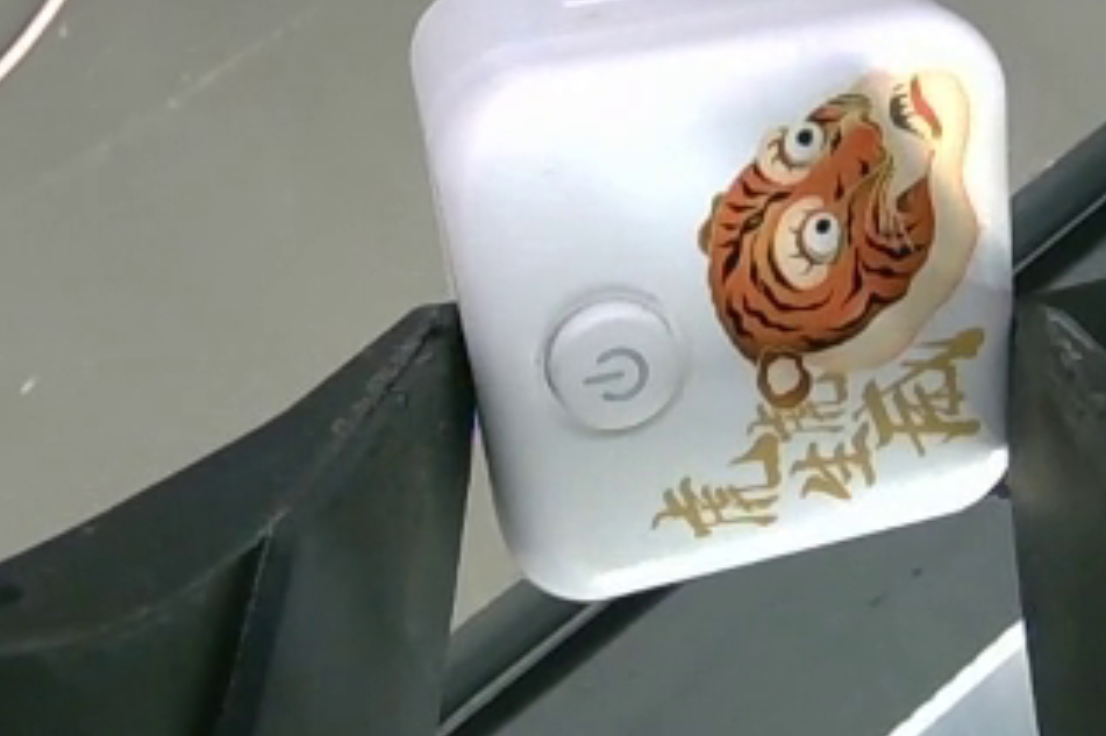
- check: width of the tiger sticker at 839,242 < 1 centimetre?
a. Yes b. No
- b. No
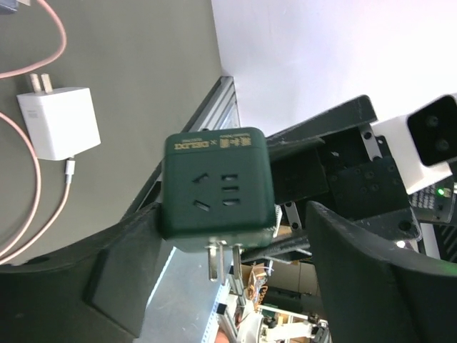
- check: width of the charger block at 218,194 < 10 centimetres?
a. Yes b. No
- a. Yes
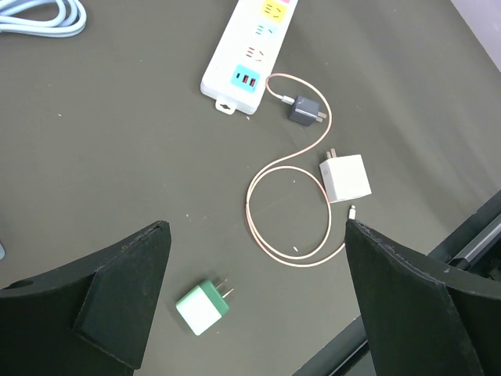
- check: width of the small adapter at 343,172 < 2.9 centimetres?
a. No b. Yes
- a. No
